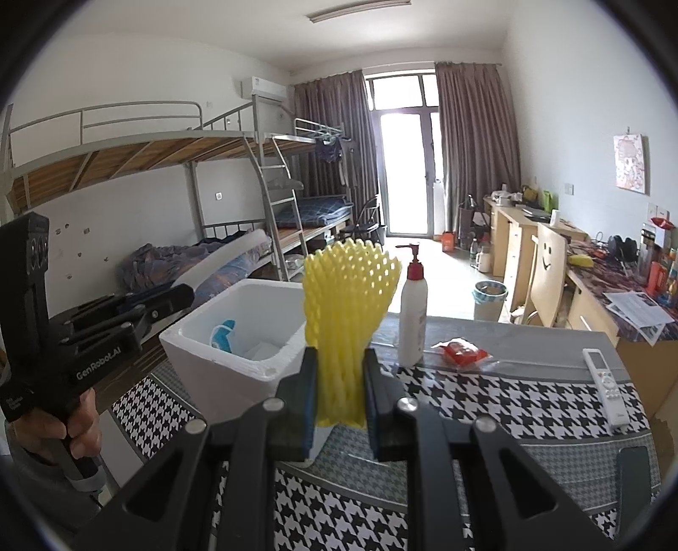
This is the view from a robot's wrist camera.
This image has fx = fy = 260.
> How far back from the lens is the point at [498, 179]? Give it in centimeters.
286.2 cm
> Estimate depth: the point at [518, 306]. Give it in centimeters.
156.1 cm
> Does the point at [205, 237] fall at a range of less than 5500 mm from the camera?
yep
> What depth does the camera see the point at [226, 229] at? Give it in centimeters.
232.1 cm
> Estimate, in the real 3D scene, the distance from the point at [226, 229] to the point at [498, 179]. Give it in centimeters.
345.4 cm
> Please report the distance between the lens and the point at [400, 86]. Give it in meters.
2.945 m
